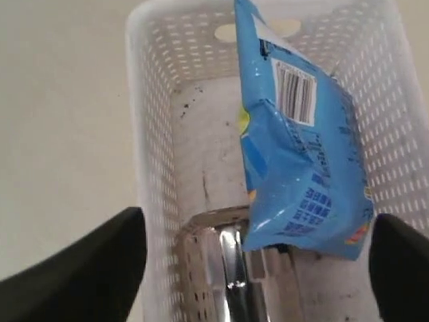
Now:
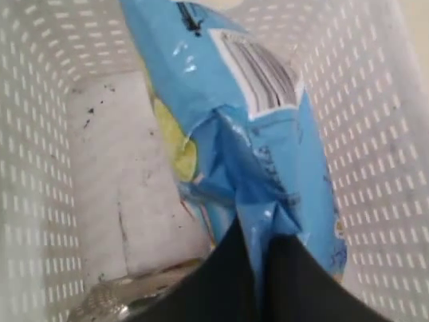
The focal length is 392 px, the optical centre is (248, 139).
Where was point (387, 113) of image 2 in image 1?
[399, 115]
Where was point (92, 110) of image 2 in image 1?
[187, 105]
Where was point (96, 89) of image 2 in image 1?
[190, 90]
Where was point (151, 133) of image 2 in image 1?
[227, 124]
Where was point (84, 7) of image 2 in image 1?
[191, 37]
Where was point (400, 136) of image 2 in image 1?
[407, 132]
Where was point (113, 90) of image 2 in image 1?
[201, 91]
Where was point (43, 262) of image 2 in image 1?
[162, 200]
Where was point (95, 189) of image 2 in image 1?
[187, 161]
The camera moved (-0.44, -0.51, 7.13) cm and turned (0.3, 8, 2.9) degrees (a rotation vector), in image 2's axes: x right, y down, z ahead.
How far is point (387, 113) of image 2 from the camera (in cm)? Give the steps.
Same point in image 1: (399, 115)
Lens distortion: small
With the camera's turn undone = (399, 115) rotated by (-0.3, -8, -2.9) degrees = (338, 112)
Disparity in x = 338 - 387 = -49 px
Pixels from centre = 338 - 248 = 90 px
Depth = (focal length × move right - pixels from centre × move ahead) / disparity = (392 × (-0.44) - 90 × 7.13) / (-49) = (-172.48 - 641.7) / (-49) = -814.18 / (-49) = 16.6 cm
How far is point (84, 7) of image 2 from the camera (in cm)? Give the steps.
Same point in image 1: (191, 37)
Lens distortion: small
With the camera's turn undone = (191, 37) rotated by (-0.3, -8, -2.9) degrees = (128, 41)
Disparity in x = 128 - 84 = 44 px
Pixels from centre = 128 - 248 = -120 px
Depth = (focal length × move right - pixels from centre × move ahead) / disparity = (392 × (-0.44) - (-120) × 7.13) / 44 = (-172.48 - (-855.6)) / 44 = 683.12 / 44 = 15.5 cm
